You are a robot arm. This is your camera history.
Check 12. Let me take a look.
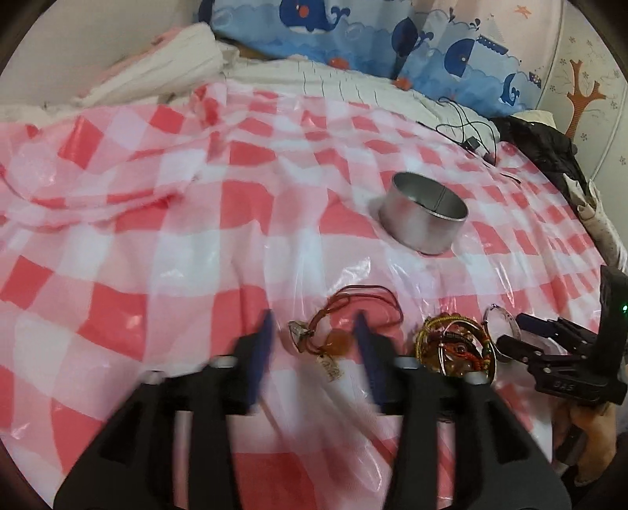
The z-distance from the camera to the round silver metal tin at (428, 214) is 216mm.
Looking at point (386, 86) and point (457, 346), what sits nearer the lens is point (457, 346).
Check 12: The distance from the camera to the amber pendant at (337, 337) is 154mm.
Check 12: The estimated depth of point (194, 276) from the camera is 166mm.
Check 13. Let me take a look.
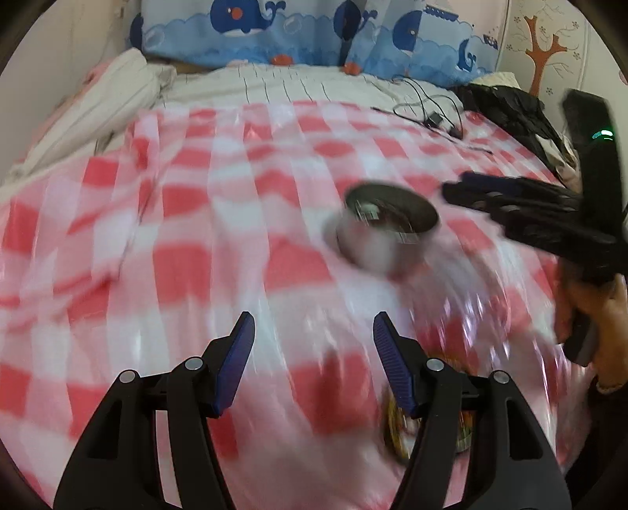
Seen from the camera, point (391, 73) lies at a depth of 701mm.
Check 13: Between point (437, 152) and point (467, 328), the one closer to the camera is point (467, 328).
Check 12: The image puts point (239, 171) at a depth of 236mm.
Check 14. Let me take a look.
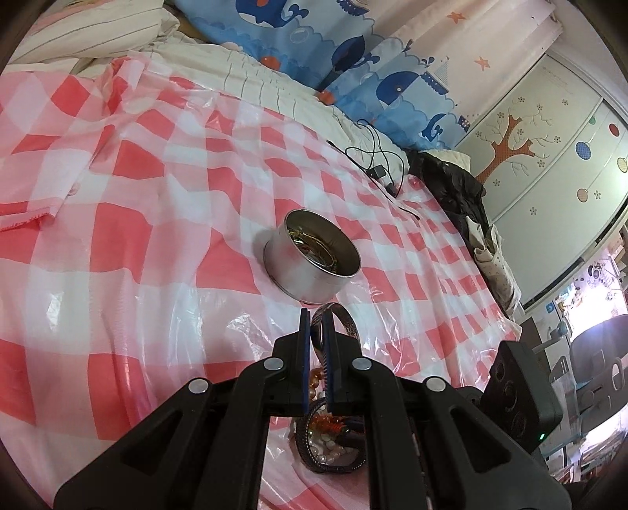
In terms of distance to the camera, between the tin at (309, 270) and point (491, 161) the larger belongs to point (491, 161).
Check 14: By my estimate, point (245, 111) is 418mm from the camera.
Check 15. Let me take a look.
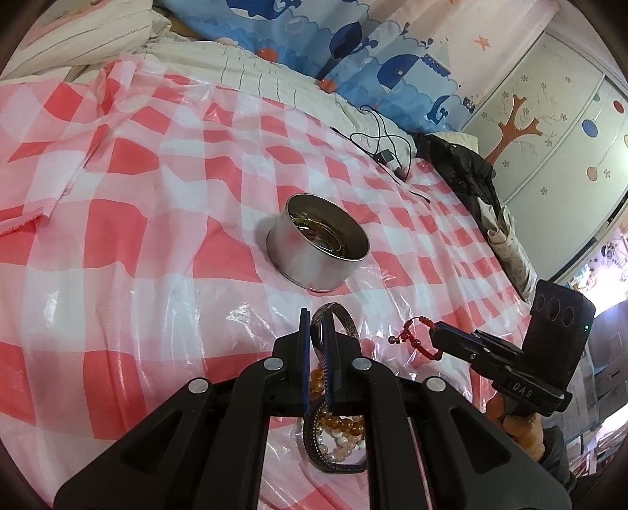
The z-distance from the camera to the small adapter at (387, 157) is 735mm.
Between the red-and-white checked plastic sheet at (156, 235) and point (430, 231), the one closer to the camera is the red-and-white checked plastic sheet at (156, 235).
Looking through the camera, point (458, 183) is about 750mm away.
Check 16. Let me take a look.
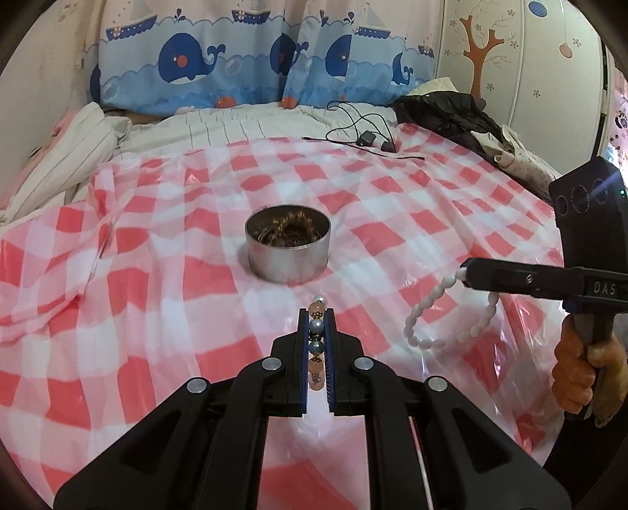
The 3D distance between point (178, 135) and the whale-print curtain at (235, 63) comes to 473mm.
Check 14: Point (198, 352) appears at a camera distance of 139mm.
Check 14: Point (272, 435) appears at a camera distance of 131mm.
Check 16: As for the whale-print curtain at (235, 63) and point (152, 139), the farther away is the whale-print curtain at (235, 63).
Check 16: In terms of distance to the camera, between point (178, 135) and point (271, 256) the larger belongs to point (178, 135).
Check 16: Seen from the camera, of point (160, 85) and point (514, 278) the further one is point (160, 85).
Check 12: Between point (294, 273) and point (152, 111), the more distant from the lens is point (152, 111).
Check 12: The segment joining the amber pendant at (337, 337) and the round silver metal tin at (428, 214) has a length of 149mm.
